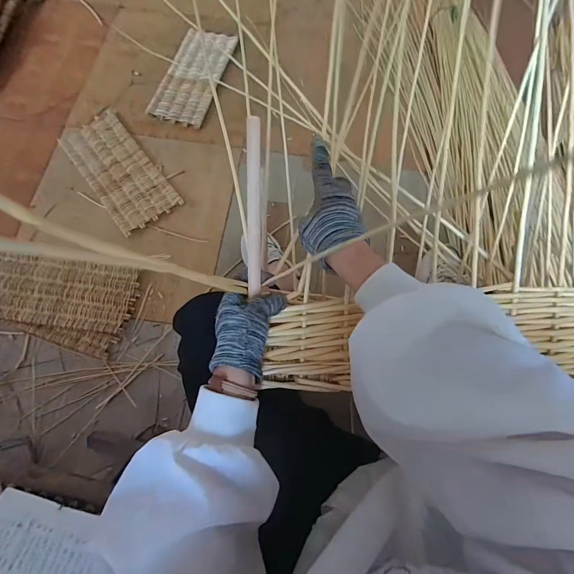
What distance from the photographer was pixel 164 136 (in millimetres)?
1057

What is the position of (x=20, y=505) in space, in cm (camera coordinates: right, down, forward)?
(-37.0, 30.3, 44.1)

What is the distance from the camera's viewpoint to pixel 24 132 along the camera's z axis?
105.8 centimetres

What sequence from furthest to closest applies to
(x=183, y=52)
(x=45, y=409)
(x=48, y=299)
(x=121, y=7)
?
(x=121, y=7) > (x=183, y=52) > (x=48, y=299) > (x=45, y=409)

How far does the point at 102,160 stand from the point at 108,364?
25.59 inches

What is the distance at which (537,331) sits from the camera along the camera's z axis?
1.262 ft

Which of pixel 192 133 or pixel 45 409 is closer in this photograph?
pixel 45 409

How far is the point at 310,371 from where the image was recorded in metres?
0.391

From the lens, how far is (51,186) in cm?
100.1

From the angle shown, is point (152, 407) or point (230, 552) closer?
point (230, 552)

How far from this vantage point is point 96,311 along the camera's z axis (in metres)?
0.846

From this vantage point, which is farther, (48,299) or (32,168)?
(32,168)

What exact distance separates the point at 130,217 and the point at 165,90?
0.524 m

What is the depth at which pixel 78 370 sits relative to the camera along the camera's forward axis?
82.4 cm

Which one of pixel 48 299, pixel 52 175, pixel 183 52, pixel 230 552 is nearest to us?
pixel 230 552

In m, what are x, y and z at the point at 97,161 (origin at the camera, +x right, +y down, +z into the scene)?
(-0.605, -0.399, 1.014)

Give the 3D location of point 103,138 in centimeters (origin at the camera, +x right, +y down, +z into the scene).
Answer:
(-60.5, -49.0, 104.8)

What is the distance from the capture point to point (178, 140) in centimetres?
105.3

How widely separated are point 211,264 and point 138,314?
0.785 feet

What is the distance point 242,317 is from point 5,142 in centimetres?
123.6

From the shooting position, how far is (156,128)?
3.501 feet

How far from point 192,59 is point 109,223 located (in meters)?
0.716

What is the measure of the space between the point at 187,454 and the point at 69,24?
5.384 feet
